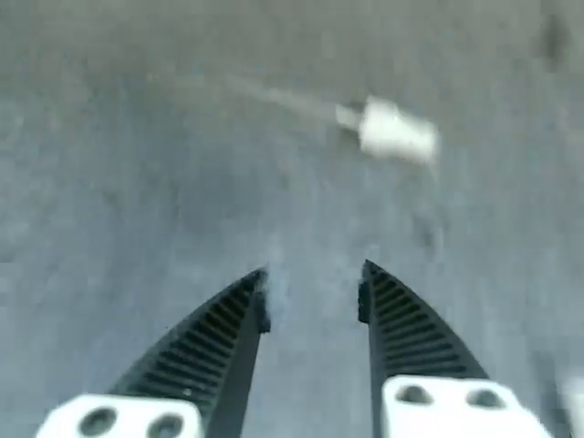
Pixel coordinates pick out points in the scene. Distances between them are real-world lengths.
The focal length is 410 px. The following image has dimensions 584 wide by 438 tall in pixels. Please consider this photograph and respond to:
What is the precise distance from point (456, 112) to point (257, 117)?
0.112 meters

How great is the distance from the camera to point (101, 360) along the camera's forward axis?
22.9 cm

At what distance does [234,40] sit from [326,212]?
128 mm

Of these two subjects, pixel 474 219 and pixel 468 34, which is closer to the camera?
pixel 474 219

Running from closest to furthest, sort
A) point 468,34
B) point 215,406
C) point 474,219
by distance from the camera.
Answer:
point 215,406, point 474,219, point 468,34

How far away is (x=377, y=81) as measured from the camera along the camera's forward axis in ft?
0.779

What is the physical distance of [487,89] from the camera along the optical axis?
0.737ft

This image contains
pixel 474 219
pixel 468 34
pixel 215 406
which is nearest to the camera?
pixel 215 406

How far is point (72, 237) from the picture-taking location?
252 mm

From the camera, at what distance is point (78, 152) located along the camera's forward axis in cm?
26.7

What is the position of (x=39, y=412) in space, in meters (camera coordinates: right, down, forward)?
(-0.139, 0.108, 0.227)

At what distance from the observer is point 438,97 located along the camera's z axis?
22.9 centimetres

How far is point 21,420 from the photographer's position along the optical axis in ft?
0.749

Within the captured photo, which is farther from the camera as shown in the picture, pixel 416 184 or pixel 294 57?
pixel 294 57

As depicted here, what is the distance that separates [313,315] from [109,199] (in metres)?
0.143

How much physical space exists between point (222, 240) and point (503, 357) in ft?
0.501

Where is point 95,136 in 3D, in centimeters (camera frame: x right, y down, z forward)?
(-12.6, -5.3, 26.7)

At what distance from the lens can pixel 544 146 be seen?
212 millimetres

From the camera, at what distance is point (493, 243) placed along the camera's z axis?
0.206 m

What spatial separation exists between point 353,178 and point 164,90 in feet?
0.442

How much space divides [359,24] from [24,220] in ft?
0.791

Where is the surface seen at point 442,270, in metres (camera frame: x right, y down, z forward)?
(0.075, 0.026, 0.207)

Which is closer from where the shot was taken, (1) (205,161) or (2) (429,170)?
(2) (429,170)
